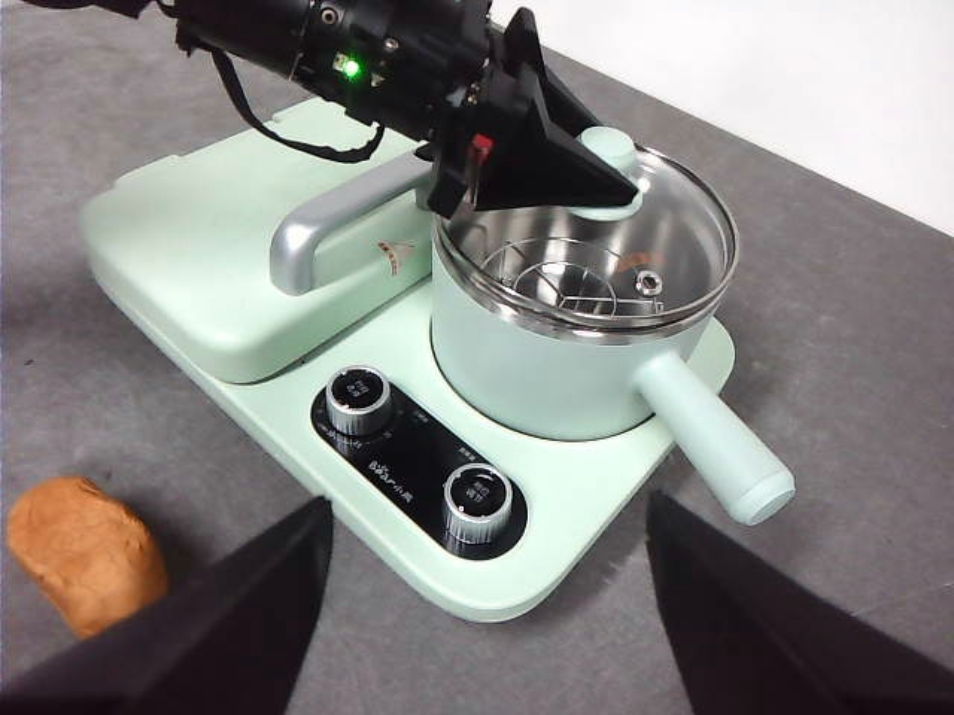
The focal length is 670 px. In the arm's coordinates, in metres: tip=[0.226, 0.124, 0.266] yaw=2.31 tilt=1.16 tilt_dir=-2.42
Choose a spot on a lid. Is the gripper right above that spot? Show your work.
Lid: at (574, 268)
Where the gripper would land: below the picture
Gap right in the picture ~ 0.058 m
Gap up in the picture ~ 0.255 m
Picture right, in the arm's axes = (cos(yaw), sin(yaw)) = (cos(2.31), sin(2.31)) = (-0.674, 0.739)
Picture up, in the arm's axes = (-sin(yaw), cos(yaw)) = (-0.739, -0.674)
Move = gap right * picture right + gap up * picture up = 0.058 * (-0.674, 0.739) + 0.255 * (-0.739, -0.674) = (-0.228, -0.129) m
New position = tip + move = (0.226, 0.124) + (-0.228, -0.129) = (-0.002, -0.005) m
Distance to move = sqrt((-0.228)**2 + (-0.129)**2) = 0.262 m
Lined up (within 0.02 m)? 0.262 >= 0.02, so no
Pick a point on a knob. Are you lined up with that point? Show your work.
Knob: at (479, 492)
Where the gripper would land: below the picture
Gap right in the picture ~ 0.006 m
Gap up in the picture ~ 0.114 m
Picture right, in the arm's axes = (cos(yaw), sin(yaw)) = (cos(2.31), sin(2.31)) = (-0.674, 0.739)
Picture up, in the arm's axes = (-sin(yaw), cos(yaw)) = (-0.739, -0.674)
Move = gap right * picture right + gap up * picture up = 0.006 * (-0.674, 0.739) + 0.114 * (-0.739, -0.674) = (-0.088, -0.072) m
New position = tip + move = (0.226, 0.124) + (-0.088, -0.072) = (0.138, 0.052) m
Distance to move = sqrt((-0.088)**2 + (-0.072)**2) = 0.114 m
Lined up (within 0.02 m)? 0.114 >= 0.02, so no
